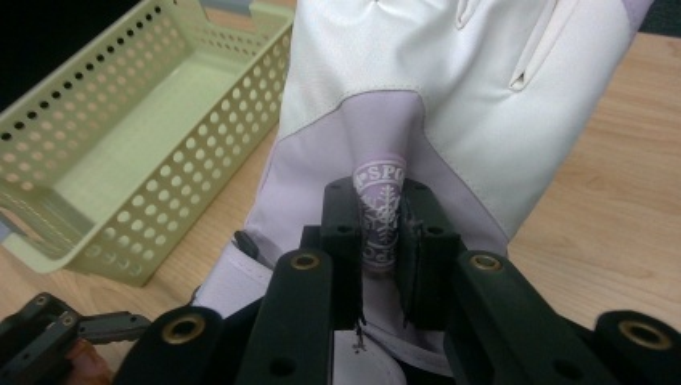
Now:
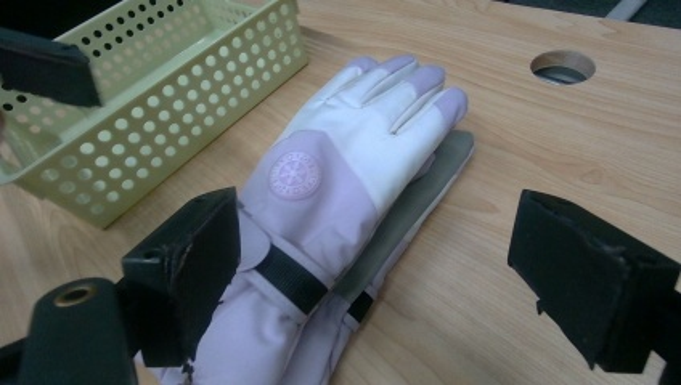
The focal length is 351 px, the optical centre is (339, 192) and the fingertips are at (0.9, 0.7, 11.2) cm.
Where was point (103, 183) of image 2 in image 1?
[139, 245]
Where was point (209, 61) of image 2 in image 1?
[224, 107]
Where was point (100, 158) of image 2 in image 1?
[135, 222]
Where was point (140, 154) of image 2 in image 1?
[170, 209]
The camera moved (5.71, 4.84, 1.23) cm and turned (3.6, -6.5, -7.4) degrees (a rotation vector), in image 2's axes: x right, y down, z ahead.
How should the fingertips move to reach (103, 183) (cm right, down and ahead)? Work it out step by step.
Same point in image 1: (139, 245)
Lens distortion: small
With the camera's turn undone = (139, 245) rotated by (-3.6, 6.5, 7.4) degrees = (181, 242)
Parallax in x = 181 - 103 = 78 px
Pixels from centre = 181 - 339 = -158 px
Depth = (focal length * move right - pixels from centre * move ahead) / parallax = (351 * 5.71 - (-158) * 1.23) / 78 = (2004.21 - (-194.34)) / 78 = 2198.55 / 78 = 28.2 cm
Right of the camera: about -19.3 cm
Down from the camera: about -0.7 cm
Offset = (right, down, depth) - fingertips = (-19.3, -0.7, 28.2) - (0.9, 0.7, 11.2) = (-20.2, -1.4, 17.0) cm
Would closing now pinch that exact spot? no
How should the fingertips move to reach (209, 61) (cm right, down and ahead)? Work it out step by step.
Same point in image 1: (224, 107)
Lens distortion: small
With the camera's turn undone = (224, 107) rotated by (-3.6, 6.5, 7.4) degrees = (278, 121)
Parallax in x = 278 - 209 = 69 px
Pixels from centre = 278 - 339 = -61 px
Depth = (focal length * move right - pixels from centre * move ahead) / parallax = (351 * 5.71 - (-61) * 1.23) / 69 = (2004.21 - (-75.03)) / 69 = 2079.24 / 69 = 30.1 cm
Right of the camera: about -11.3 cm
Down from the camera: about -11.3 cm
Offset = (right, down, depth) - fingertips = (-11.3, -11.3, 30.1) - (0.9, 0.7, 11.2) = (-12.2, -12.0, 18.9) cm
Would closing now pinch that exact spot? no
